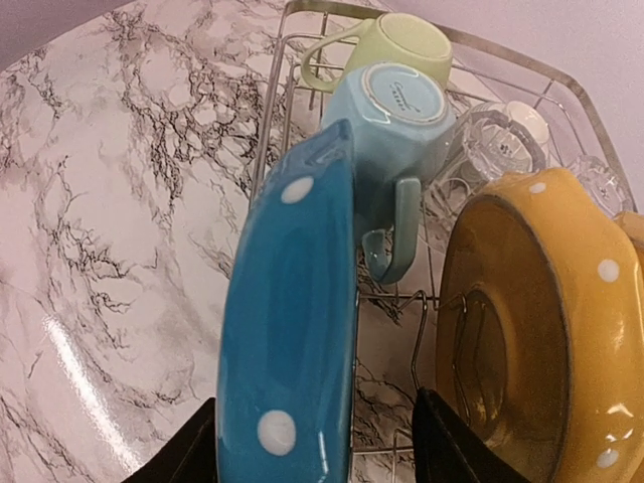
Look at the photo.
Operator: Please compute the straight-line distance between the surface at (375,233) and the surface at (94,292). Reply in plain English.
Robot: Just about 21.5 cm.
Operator: the surface at (94,292) or the surface at (105,94) nearer to camera
Reply in plain English.
Robot: The surface at (94,292), I think.
Operator: please estimate depth for the surface at (195,404)
Reply in plain English.
Robot: 21.4 cm from the camera.
Operator: Which lies at a shorter distance from the camera: the surface at (426,112) or the surface at (510,444)? Reply in plain English.
Robot: Pretty sure it's the surface at (510,444).
Operator: How far is the surface at (175,46) from where the picture was taken? Reply in plain English.
Robot: Roughly 34.6 cm from the viewpoint.
Operator: How far is the surface at (105,94) located from the surface at (175,46)? Reply in plain English.
Robot: The distance is about 10.2 cm.
Operator: Checking: how far is the surface at (426,112) from the surface at (195,404)? Reply in plain English.
Robot: Approximately 23.3 cm.
Operator: Estimate how far from the lens the surface at (375,233) is. Reply in plain English.
Robot: Approximately 21.6 cm.
